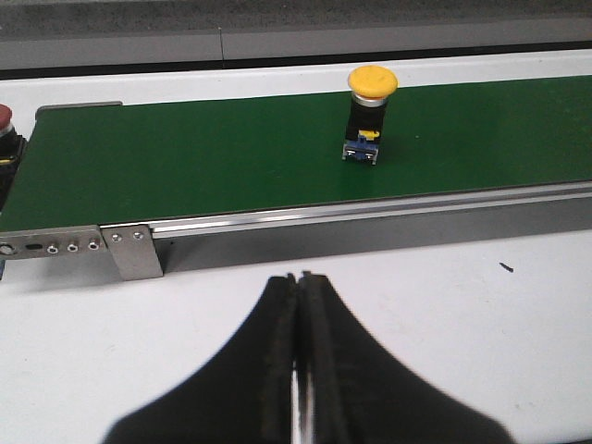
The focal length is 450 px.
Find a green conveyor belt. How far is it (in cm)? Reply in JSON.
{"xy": [163, 161], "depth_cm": 38.3}
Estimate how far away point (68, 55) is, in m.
0.57
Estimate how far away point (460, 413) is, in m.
0.06
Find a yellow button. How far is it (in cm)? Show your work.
Position in the image: (371, 80)
Edges: (348, 81), (397, 81)
Size in pixels = 397 − 348 = 49 px
Physical size ≈ 3.6 cm
Depth = focal length × physical size / size in pixels = 450 × 3.6 / 49 = 33.1 cm
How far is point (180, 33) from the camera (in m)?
0.56
